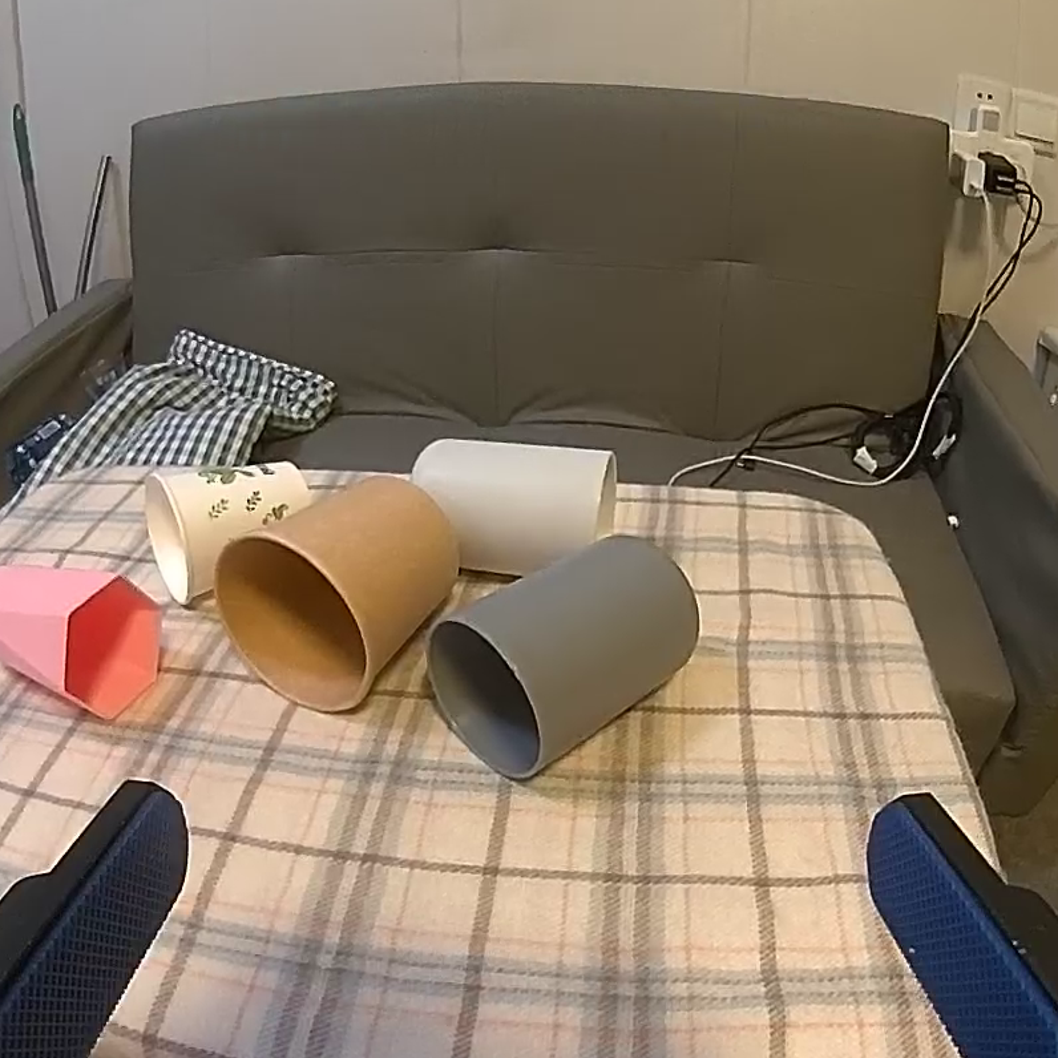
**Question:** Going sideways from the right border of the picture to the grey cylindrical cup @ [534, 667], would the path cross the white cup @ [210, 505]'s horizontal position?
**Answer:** No.

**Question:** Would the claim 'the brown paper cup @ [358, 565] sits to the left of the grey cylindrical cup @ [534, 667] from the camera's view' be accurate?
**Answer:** Yes.

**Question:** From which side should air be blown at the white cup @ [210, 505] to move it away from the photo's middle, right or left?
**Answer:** Right.

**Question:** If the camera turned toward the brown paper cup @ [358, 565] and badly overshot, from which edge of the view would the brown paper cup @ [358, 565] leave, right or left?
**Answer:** Right.

